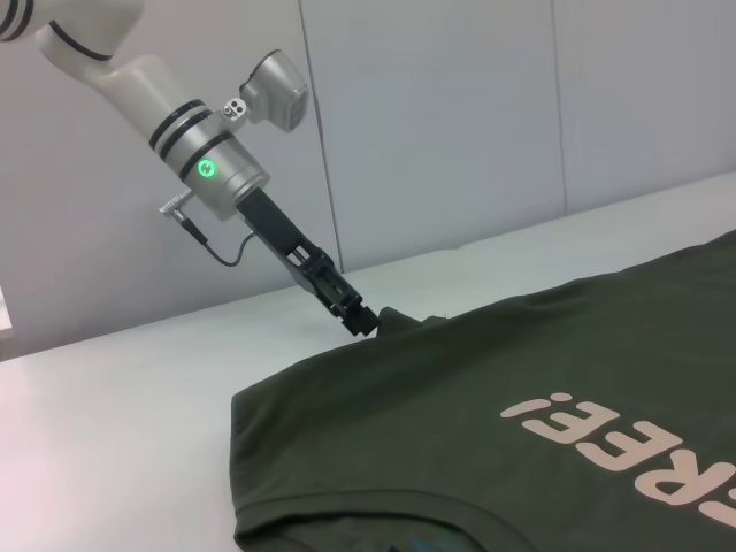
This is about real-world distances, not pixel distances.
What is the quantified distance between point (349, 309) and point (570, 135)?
24.30 inches

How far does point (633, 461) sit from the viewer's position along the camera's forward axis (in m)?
0.37

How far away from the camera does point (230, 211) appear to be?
58.9cm

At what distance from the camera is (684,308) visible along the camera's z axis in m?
0.59

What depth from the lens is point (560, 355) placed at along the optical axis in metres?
0.52

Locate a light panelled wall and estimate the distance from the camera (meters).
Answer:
[460,115], 0.980 meters

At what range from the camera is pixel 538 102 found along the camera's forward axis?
1033 millimetres

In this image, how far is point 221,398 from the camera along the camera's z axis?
560 millimetres

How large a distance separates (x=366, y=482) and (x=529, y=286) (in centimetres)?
39.8

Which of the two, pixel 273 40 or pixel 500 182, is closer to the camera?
pixel 273 40

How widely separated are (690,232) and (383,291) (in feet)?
1.26

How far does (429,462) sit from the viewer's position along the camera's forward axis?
39.9 cm

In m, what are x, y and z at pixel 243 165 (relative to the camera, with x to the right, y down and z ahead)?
(-0.110, -0.095, 0.586)

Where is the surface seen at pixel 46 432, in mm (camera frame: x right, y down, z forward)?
(-251, 119, 540)

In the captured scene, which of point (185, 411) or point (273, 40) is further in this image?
point (273, 40)

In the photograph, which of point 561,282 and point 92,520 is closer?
point 92,520

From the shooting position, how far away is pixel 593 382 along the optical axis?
1.546 ft

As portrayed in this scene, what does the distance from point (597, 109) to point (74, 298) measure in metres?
0.79
